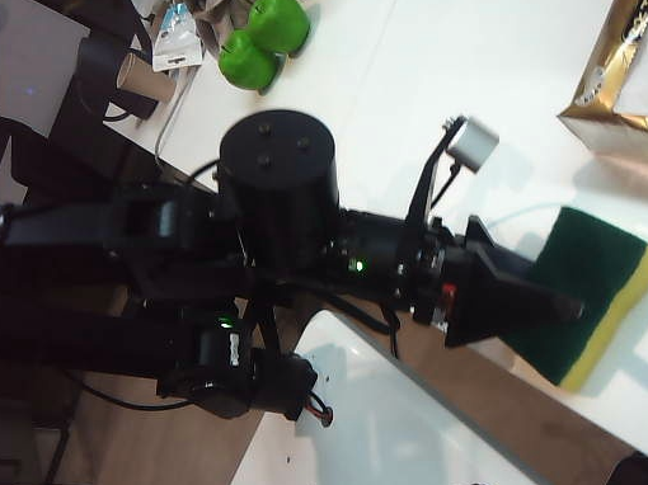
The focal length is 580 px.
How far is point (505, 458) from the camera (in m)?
0.41
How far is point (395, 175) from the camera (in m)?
0.58
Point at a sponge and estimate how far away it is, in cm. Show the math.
Location: (591, 262)
Endpoints: (543, 375), (617, 229)
Size in the image = sqrt((617 - 543)^2 + (375 - 229)^2) = 164 px
Actual size ≈ 10.0 cm
Distance = focal length * actual size / size in the image = 580 * 10.0 / 164 = 35.4 cm
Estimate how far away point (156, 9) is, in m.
1.35
